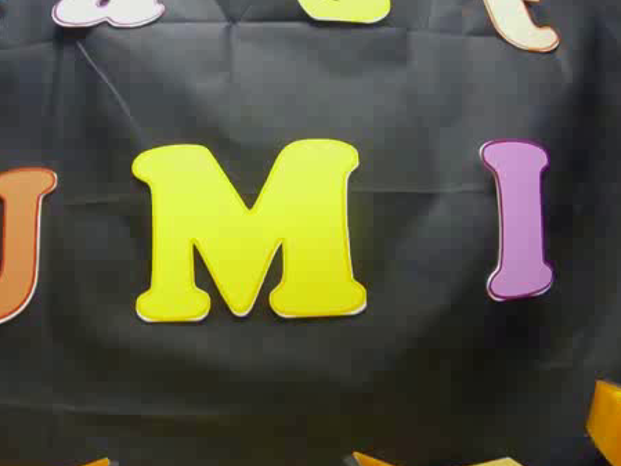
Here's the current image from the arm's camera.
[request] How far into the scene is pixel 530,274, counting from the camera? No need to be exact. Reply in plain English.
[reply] About 709 mm.
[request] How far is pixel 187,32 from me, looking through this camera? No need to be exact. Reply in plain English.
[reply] The depth is 673 mm.
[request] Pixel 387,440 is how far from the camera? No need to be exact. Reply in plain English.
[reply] About 631 mm.
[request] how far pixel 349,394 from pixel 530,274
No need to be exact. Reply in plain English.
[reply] They're about 392 mm apart.
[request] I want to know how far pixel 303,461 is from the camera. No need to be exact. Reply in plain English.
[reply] I'd estimate 604 mm.
